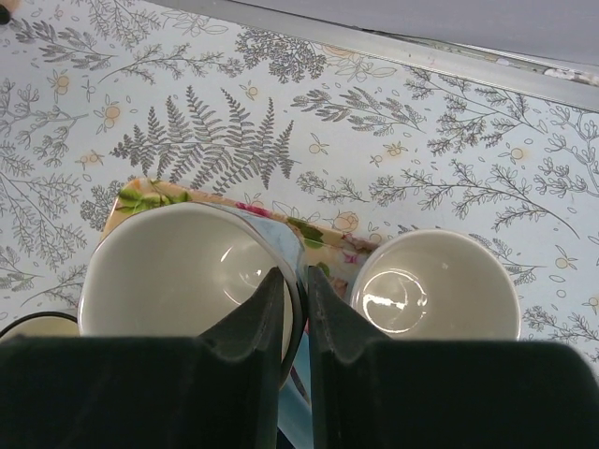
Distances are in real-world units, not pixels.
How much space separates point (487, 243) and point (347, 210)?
110mm

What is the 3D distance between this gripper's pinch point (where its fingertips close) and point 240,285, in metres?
0.05

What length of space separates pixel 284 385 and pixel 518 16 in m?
0.31

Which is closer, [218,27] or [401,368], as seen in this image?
[401,368]

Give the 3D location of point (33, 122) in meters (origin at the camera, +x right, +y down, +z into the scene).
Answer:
(-0.238, -0.095, 0.324)

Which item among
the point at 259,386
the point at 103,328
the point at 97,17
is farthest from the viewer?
the point at 97,17

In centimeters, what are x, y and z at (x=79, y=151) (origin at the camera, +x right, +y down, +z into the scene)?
(-19.2, -6.7, 31.7)

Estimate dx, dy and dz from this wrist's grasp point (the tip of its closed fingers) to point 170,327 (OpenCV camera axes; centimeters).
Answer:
(-5.7, 2.6, 1.8)

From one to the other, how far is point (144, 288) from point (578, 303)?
0.30m

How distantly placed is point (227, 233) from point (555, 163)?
26.7 cm

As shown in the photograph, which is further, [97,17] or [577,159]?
[97,17]

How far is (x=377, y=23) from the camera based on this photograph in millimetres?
318

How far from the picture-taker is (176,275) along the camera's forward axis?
0.543ft

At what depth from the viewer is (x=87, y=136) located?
31.8 cm

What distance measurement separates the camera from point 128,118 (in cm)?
31.7

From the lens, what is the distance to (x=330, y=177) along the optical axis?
29.7cm

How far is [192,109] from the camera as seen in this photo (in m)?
0.31

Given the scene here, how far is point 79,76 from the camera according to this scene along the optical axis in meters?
0.33

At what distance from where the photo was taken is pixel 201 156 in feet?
1.01

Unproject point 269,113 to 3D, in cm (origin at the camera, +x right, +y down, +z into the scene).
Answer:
(-2.6, -9.6, 30.7)

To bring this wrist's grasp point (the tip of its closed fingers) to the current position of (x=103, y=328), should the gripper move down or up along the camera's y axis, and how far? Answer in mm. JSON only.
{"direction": "down", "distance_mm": 19}

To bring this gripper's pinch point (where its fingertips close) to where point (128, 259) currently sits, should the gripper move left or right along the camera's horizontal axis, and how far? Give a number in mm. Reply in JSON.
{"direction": "left", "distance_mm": 65}

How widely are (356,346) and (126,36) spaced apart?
363 mm

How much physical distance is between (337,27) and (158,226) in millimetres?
269

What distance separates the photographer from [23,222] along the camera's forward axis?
12.31 inches

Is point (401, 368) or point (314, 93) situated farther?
point (314, 93)

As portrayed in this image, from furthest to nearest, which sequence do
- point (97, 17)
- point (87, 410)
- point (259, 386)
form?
point (97, 17) → point (259, 386) → point (87, 410)
